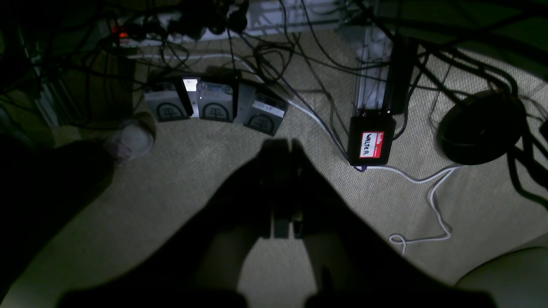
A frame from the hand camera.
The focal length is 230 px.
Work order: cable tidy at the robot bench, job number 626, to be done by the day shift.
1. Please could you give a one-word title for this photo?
Cables
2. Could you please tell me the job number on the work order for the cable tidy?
The job number given for the cable tidy is 626.
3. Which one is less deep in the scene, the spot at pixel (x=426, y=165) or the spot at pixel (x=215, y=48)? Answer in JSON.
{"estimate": "spot at pixel (x=215, y=48)"}
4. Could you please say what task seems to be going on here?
It isn't clear, but the gripper seems to be held above a cloth-like surface with electronics and cables around it.
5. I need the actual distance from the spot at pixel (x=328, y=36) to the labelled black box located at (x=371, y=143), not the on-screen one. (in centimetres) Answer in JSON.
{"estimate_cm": 27.4}
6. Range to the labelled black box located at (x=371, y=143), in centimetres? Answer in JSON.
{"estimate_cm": 58.7}
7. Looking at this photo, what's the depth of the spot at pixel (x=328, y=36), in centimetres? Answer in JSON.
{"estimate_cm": 52.2}
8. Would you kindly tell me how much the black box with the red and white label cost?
Sorry, the photo can't show that.
